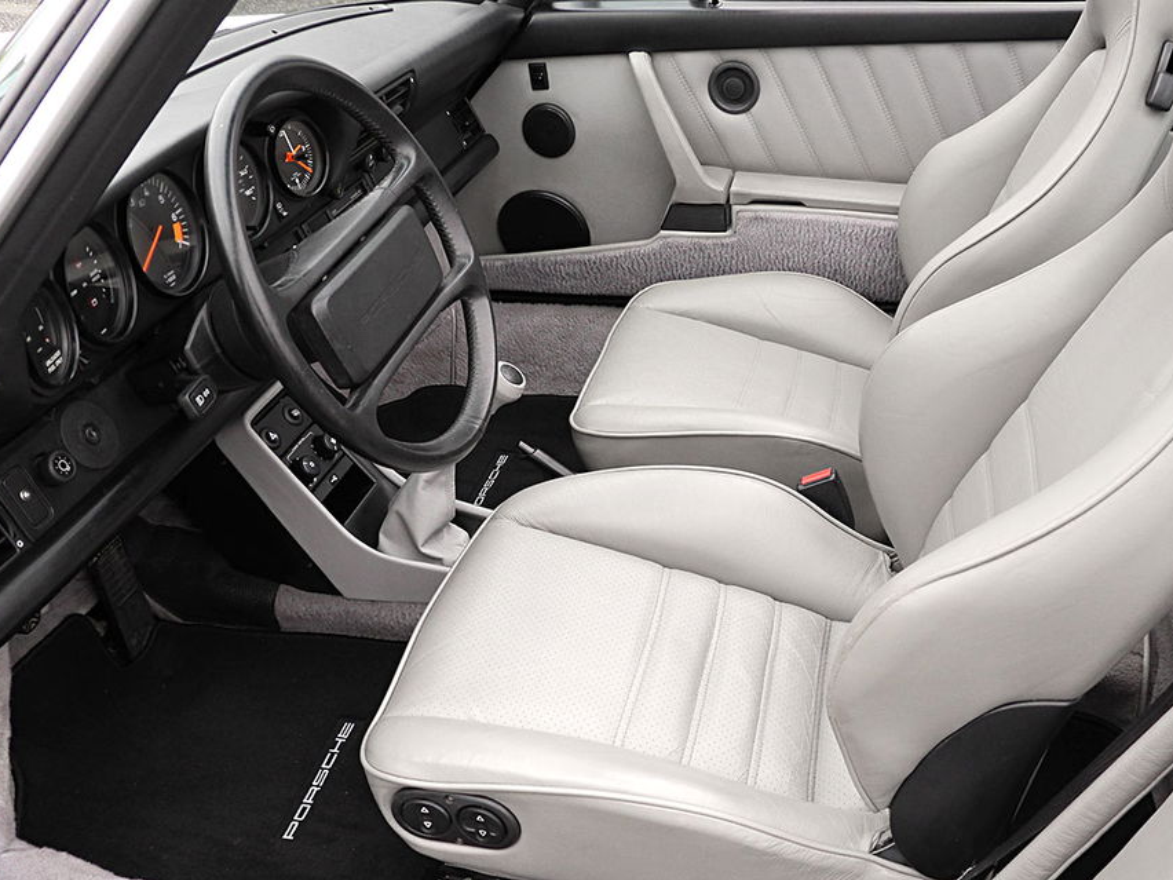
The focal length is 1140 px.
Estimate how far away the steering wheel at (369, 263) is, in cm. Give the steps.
Edges: (261, 64), (435, 472)
Physical size ≈ 42.0 cm
Size in the image = √((435 - 261)² + (472 - 64)²) = 444 px
Depth = focal length × physical size / size in the image = 1140 × 42.0 / 444 = 107.8 cm
